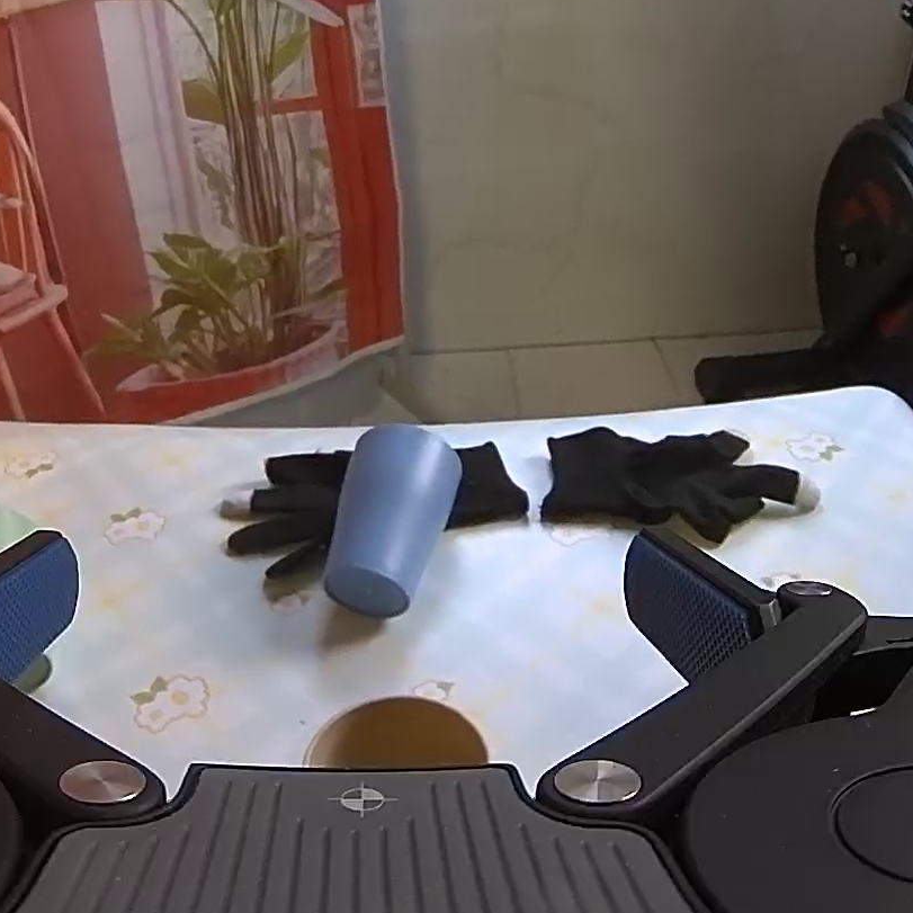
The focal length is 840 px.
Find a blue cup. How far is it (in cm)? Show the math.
Position in the image: (400, 489)
Edge pixels: (360, 614), (418, 428)
Apparent size = sqrt((418 - 360)^2 + (614 - 428)^2) = 195 px
True size ≈ 11.6 cm
Depth = focal length * true size / apparent size = 840 * 11.6 / 195 = 50.0 cm
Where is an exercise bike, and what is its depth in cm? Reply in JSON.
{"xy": [894, 327], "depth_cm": 107.5}
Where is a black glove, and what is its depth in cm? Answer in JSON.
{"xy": [606, 474], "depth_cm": 53.6}
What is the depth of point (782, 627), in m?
0.078
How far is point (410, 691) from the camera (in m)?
0.422
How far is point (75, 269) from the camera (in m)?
1.022
